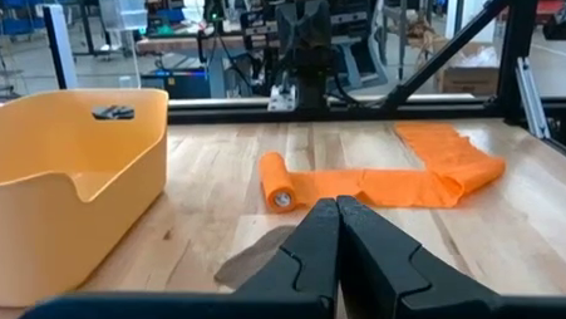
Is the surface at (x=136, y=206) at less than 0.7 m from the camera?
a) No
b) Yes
b

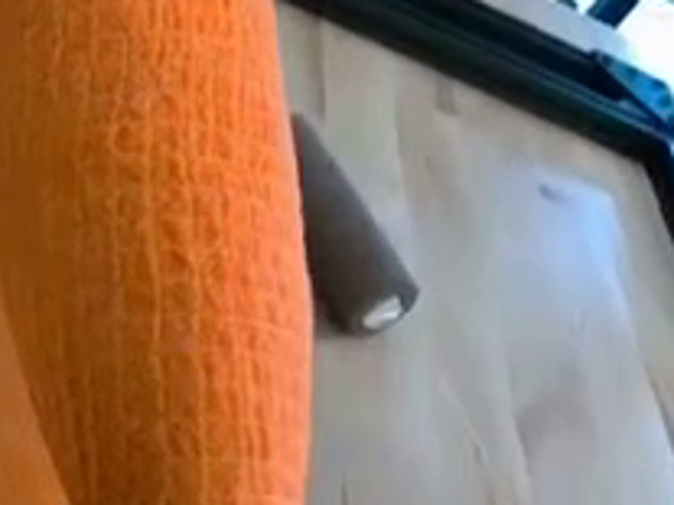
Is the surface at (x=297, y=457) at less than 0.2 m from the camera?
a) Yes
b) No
a

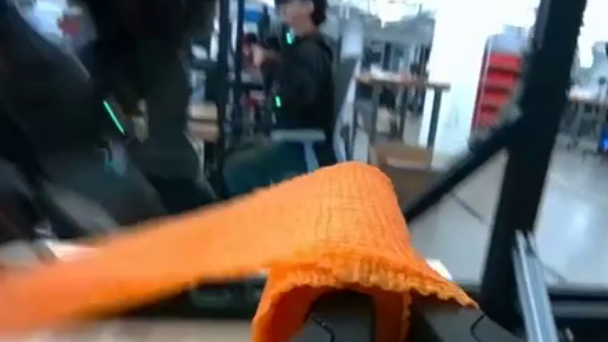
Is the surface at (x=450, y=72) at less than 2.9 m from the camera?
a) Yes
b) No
b

